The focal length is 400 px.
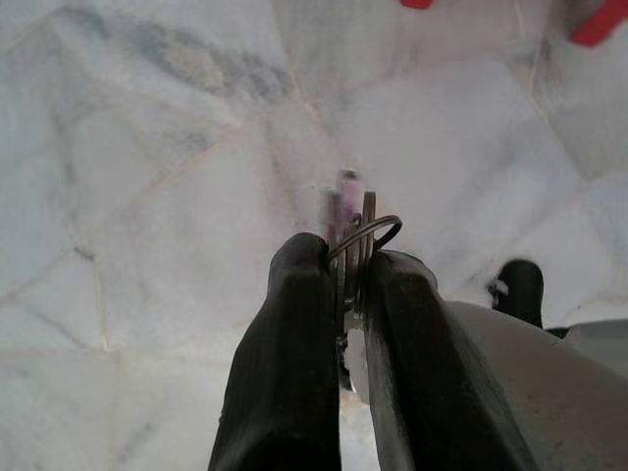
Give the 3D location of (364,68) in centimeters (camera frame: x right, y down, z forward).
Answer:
(7.6, -26.7, 63.4)

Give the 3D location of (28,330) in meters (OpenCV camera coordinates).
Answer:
(-0.477, 0.156, 0.658)

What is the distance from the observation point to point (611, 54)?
63.4 centimetres

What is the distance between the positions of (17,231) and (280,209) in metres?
0.44

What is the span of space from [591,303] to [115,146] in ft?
2.66

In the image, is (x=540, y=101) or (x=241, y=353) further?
(x=540, y=101)

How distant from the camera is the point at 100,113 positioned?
0.65 m

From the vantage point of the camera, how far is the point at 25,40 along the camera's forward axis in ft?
2.14

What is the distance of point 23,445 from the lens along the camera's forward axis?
2.185 ft

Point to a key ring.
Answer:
[368, 234]

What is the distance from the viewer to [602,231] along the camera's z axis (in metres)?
0.64

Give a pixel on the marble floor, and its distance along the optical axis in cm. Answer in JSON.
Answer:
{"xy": [146, 197], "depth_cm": 64.7}

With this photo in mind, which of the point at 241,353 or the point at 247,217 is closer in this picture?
the point at 241,353

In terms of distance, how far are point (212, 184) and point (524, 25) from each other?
0.56 meters

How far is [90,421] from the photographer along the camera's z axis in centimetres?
66.2

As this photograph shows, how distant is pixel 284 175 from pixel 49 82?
1.368 ft

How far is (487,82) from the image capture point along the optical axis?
0.63m

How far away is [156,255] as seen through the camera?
65.0 cm
